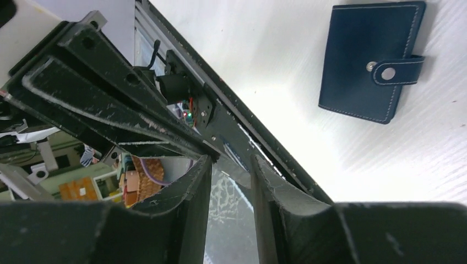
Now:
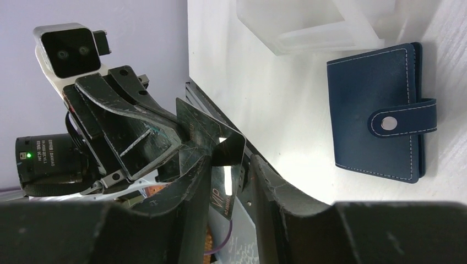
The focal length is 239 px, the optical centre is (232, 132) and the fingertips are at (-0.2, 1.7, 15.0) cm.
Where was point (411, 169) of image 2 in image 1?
[387, 113]
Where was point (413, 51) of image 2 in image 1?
[422, 10]
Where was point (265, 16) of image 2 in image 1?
out of view
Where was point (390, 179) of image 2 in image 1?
[366, 120]
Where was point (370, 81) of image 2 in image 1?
[374, 32]
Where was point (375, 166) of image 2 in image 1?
[357, 109]
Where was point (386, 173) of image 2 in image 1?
[365, 115]
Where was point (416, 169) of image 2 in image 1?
[391, 112]
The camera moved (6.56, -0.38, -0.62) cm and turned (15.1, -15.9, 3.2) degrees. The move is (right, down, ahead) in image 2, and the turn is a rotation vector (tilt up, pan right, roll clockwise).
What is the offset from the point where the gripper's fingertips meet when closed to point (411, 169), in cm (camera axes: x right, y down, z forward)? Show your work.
Match in image 1: (387, 113)
Lens distortion: small
Without the rotation = (387, 113) rotated by (-15.1, 15.9, -3.2) degrees = (508, 167)
Disparity in x = 508 - 411 = 97 px
Pixels from centre = 508 - 232 = 276 px
Depth = (focal length × move right - pixels from centre × move ahead) / disparity = (239 × 6.56 - 276 × (-0.62)) / 97 = (1567.84 - (-171.12)) / 97 = 1738.96 / 97 = 17.9 cm
Right of the camera ≈ 13.6 cm
Down from the camera ≈ 2.8 cm
Offset = (right, down, depth) - fingertips = (13.6, 2.8, 17.9) - (-0.2, 1.7, 15.0) = (13.8, 1.1, 2.9) cm
Is that point where the fingertips would close? no
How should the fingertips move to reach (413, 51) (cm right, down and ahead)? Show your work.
Match in image 1: (422, 10)
Lens distortion: small
Without the rotation = (422, 10) rotated by (-15.1, 15.9, -3.2) degrees = (521, 44)
Disparity in x = 521 - 413 = 108 px
Pixels from centre = 521 - 232 = 289 px
Depth = (focal length × move right - pixels from centre × move ahead) / disparity = (239 × 6.56 - 289 × (-0.62)) / 108 = (1567.84 - (-179.18)) / 108 = 1747.02 / 108 = 16.2 cm
Right of the camera ≈ 12.5 cm
Down from the camera ≈ -5.6 cm
Offset = (right, down, depth) - fingertips = (12.5, -5.6, 16.2) - (-0.2, 1.7, 15.0) = (12.7, -7.3, 1.2) cm
Is that point where the fingertips would close? no
